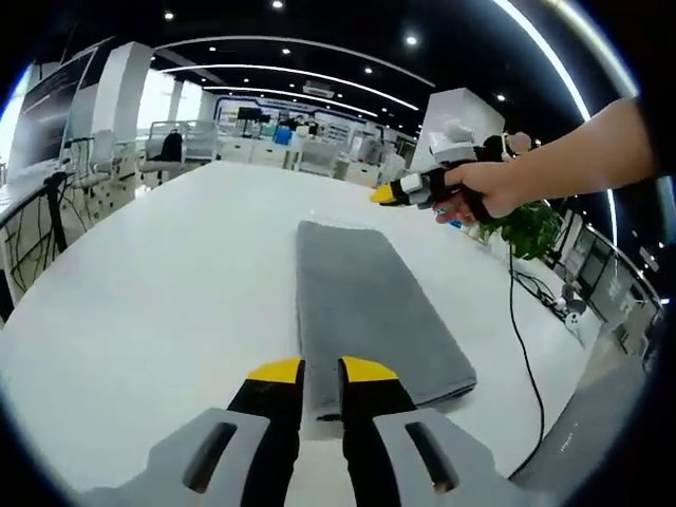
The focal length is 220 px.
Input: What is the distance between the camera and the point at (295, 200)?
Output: The camera is 60.2 cm from the point at (295, 200).
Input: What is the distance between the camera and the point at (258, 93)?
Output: The camera is 507.6 cm from the point at (258, 93).
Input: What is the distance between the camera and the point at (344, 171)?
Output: The camera is 264.3 cm from the point at (344, 171).
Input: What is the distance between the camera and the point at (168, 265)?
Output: The camera is 23.8 cm from the point at (168, 265).
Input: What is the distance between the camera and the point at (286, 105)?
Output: The camera is 535.5 cm from the point at (286, 105).
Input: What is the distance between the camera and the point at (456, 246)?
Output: The camera is 65.1 cm from the point at (456, 246).
